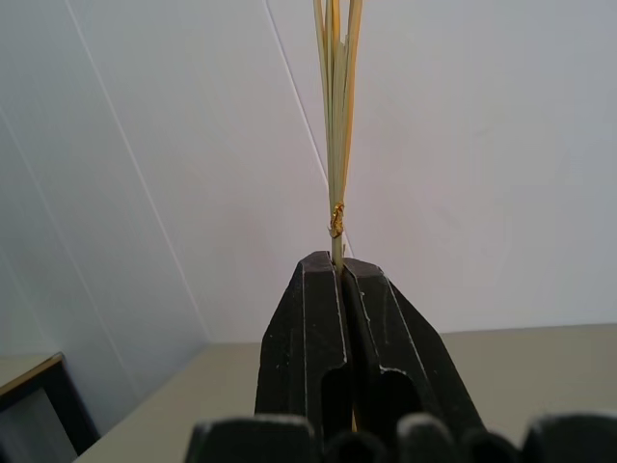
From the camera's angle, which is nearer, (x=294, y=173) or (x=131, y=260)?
(x=294, y=173)

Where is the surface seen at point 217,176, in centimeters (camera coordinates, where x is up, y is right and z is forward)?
(9.5, -15.3, 67.5)

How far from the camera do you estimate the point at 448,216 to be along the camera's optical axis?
0.51m

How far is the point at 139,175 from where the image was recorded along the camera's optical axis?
77.1 centimetres

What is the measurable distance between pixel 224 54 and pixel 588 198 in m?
0.53

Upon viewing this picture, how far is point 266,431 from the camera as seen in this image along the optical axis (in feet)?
0.15

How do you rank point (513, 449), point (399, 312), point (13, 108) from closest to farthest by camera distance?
point (513, 449)
point (399, 312)
point (13, 108)

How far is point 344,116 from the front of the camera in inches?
3.48

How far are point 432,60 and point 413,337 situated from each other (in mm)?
473

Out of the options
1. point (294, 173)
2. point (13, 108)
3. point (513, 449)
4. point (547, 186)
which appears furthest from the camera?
point (13, 108)

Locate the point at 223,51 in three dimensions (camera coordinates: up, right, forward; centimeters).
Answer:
(27.4, -12.4, 58.3)

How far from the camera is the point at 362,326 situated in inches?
2.59

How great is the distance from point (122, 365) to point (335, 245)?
1.18 meters

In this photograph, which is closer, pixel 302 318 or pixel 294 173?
pixel 302 318

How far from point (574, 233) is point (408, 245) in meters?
0.20

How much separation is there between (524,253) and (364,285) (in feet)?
1.60

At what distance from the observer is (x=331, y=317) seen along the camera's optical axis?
0.07 meters

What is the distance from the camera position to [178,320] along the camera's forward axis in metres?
0.88

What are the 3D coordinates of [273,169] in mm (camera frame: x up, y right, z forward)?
(97, -49, 612)

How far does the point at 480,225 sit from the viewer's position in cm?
49.6

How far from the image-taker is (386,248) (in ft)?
1.86

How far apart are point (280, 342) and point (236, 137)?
0.59 m

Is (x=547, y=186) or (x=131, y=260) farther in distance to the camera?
(x=131, y=260)
